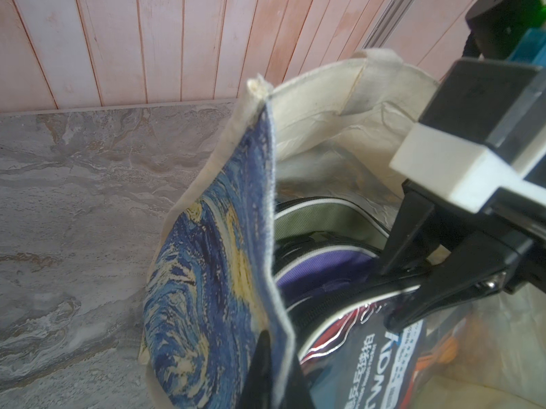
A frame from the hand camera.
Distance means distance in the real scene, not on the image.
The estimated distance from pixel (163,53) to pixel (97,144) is 185 millimetres.
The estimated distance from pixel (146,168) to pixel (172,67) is 195 millimetres.
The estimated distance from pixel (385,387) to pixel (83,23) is 528 millimetres.
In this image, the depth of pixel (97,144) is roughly 370 millimetres.
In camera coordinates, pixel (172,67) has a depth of 436 millimetres.
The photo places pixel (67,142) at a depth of 353 millimetres.
